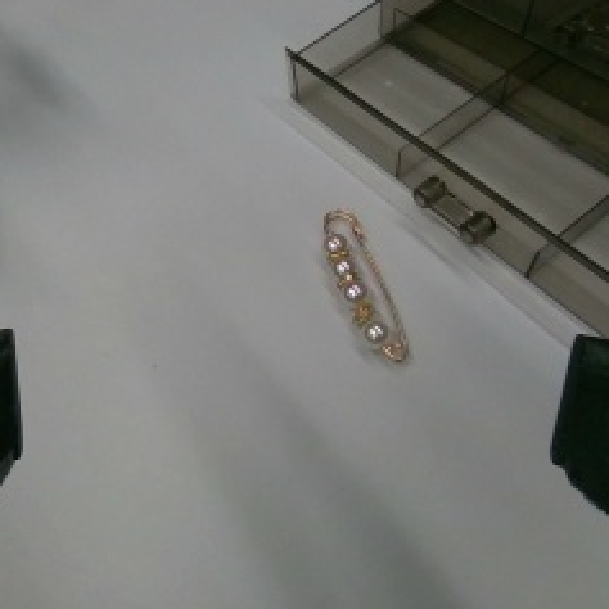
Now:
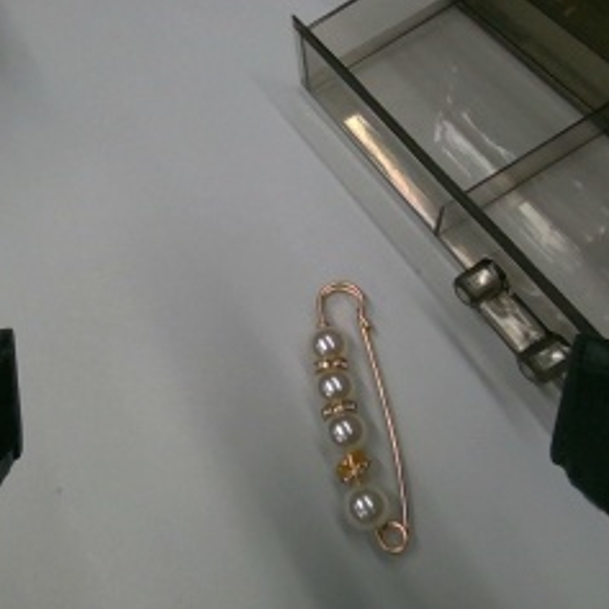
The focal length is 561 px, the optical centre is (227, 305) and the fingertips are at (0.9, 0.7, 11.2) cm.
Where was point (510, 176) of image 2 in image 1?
[439, 134]
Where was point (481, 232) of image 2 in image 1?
[429, 165]
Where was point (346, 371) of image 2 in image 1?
[350, 258]
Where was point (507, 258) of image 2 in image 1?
[447, 172]
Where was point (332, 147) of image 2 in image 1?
[320, 135]
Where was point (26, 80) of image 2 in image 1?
[84, 112]
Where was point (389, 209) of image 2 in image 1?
[363, 167]
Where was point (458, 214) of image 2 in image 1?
[412, 158]
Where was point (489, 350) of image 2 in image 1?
[442, 240]
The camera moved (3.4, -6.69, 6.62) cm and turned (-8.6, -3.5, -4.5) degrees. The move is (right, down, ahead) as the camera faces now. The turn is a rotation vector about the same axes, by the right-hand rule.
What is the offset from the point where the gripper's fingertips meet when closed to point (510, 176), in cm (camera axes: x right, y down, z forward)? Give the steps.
Match in image 1: (439, 134)
Lens distortion: small
With the camera's turn undone = (439, 134) rotated by (8.6, 3.5, 4.5) degrees = (511, 51)
Shift in y = 51 - 176 = -125 px
Pixels from centre = 51 - 305 = -254 px
Depth = (focal length * move down - pixels from centre * move ahead) / shift = (561 * (-6.69) - (-254) * 6.62) / (-125) = (-3753.09 - (-1681.48)) / (-125) = -2071.61 / (-125) = 16.6 cm
Right of the camera = (x - centre x) * depth / focal length = (510 - 227) * 16.6 / 561 = 8.4 cm
Down from the camera = (y - centre y) * depth / focal length = (176 - 305) * 16.6 / 561 = -3.8 cm
From the fingertips = (right, down, depth) - fingertips = (8.4, -3.8, 16.6) - (0.9, 0.7, 11.2) = (7.5, -4.5, 5.4) cm
Is that point where the fingertips would close? no
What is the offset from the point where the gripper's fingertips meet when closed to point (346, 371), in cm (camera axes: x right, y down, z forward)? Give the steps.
Match in image 1: (350, 258)
Lens distortion: small
With the camera's turn undone = (350, 258) rotated by (8.6, 3.5, 4.5) degrees = (397, 182)
Shift in y = 182 - 371 = -189 px
Pixels from centre = 182 - 305 = -123 px
Depth = (focal length * move down - pixels from centre * move ahead) / shift = (561 * (-6.69) - (-123) * 6.62) / (-189) = (-3753.09 - (-814.26)) / (-189) = -2938.83 / (-189) = 15.5 cm
Right of the camera = (x - centre x) * depth / focal length = (346 - 227) * 15.5 / 561 = 3.3 cm
Down from the camera = (y - centre y) * depth / focal length = (371 - 305) * 15.5 / 561 = 1.8 cm
From the fingertips = (right, down, depth) - fingertips = (3.3, 1.8, 15.5) - (0.9, 0.7, 11.2) = (2.4, 1.1, 4.3) cm
Is that point where the fingertips would close? no
